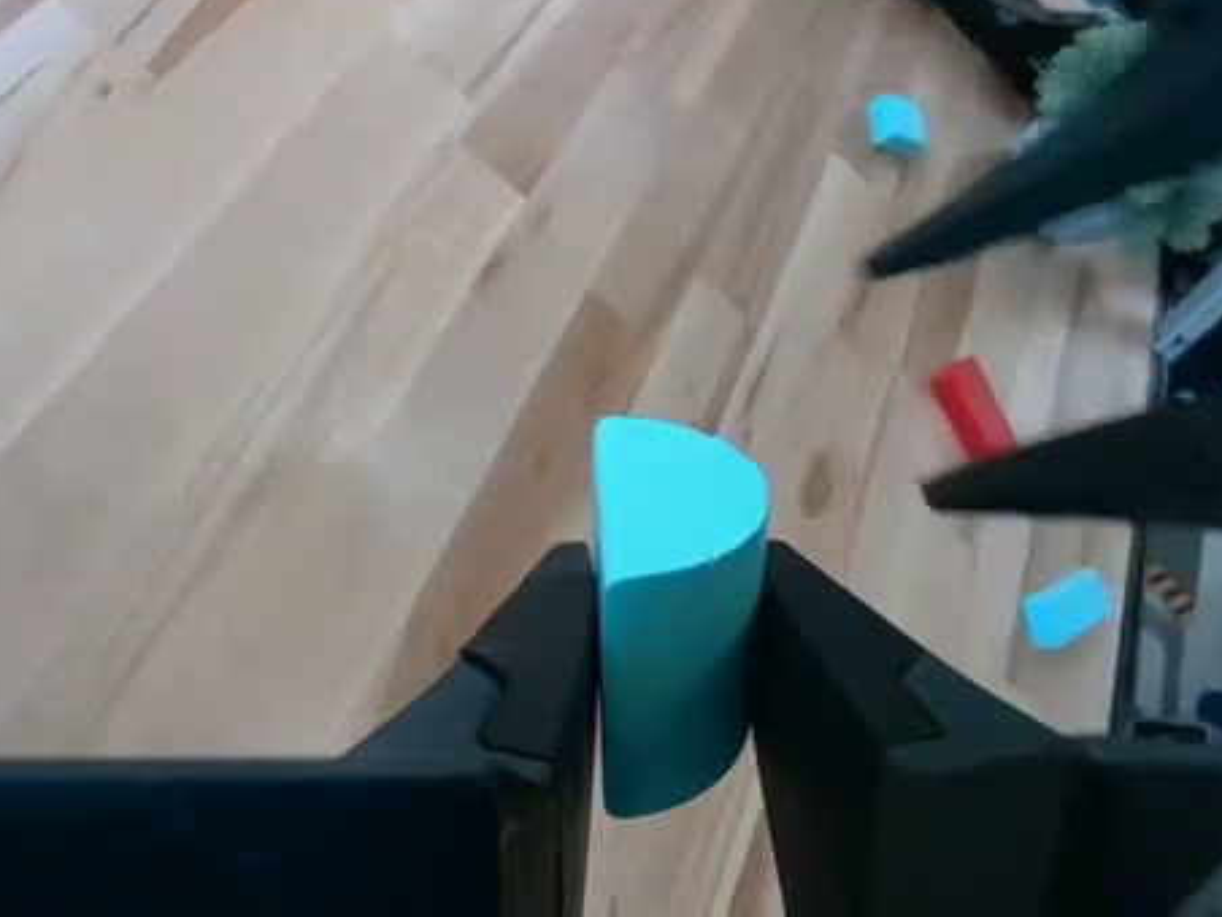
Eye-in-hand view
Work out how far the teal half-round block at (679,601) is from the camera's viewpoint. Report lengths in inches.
I'd say 3.5 in.

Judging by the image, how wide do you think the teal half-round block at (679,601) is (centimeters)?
Around 1.7 cm across.

